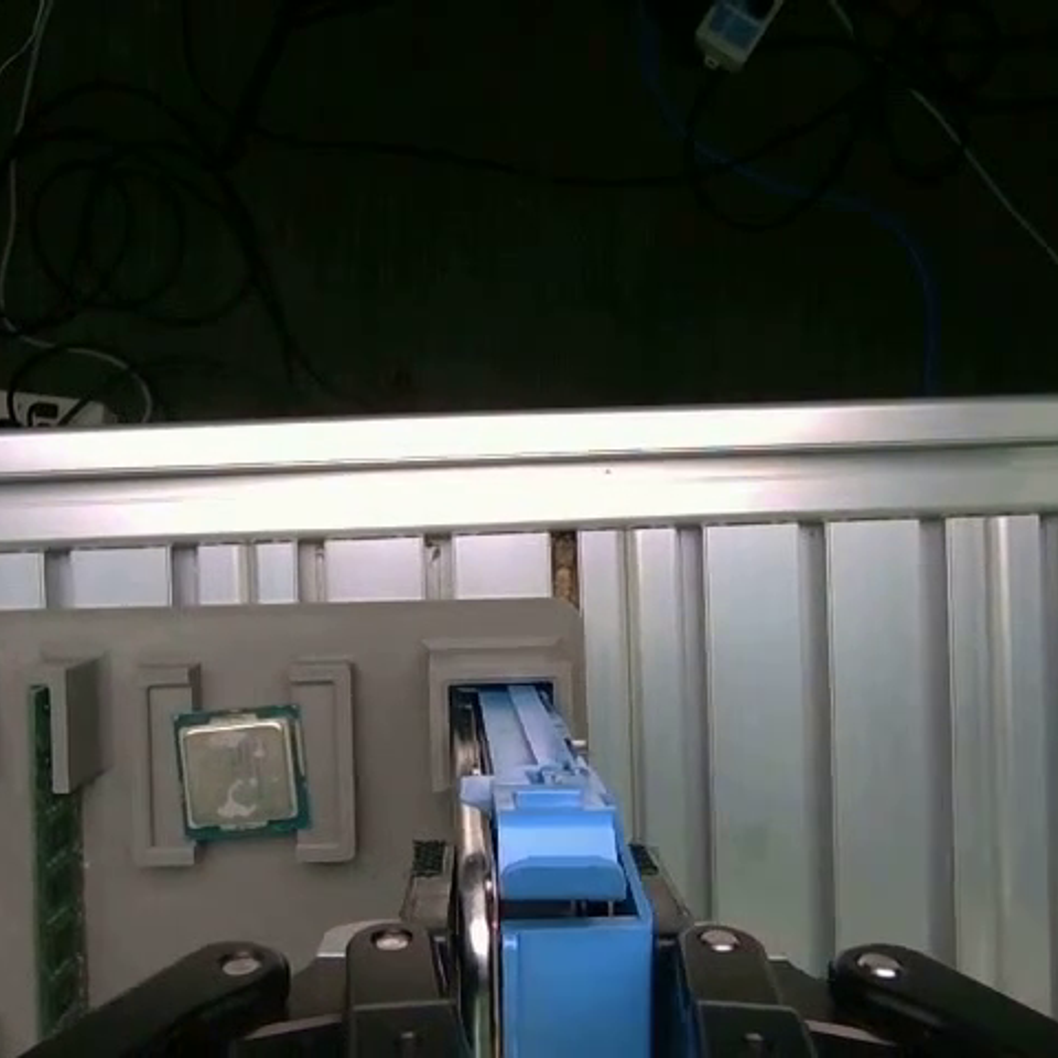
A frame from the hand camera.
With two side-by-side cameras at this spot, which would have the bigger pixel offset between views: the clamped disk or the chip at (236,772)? The clamped disk.
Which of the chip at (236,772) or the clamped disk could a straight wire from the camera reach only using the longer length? The chip.
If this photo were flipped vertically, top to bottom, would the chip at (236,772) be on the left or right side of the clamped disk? Left.
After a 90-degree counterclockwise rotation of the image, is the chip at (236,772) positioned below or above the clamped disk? Below.
